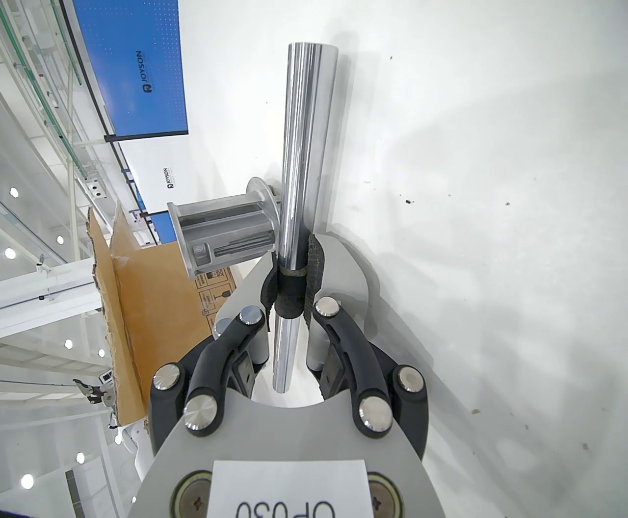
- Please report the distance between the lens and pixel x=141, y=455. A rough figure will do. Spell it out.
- Fifty-eight centimetres
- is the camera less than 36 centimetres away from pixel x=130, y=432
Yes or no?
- No
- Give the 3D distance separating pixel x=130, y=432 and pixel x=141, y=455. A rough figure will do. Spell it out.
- Seven centimetres
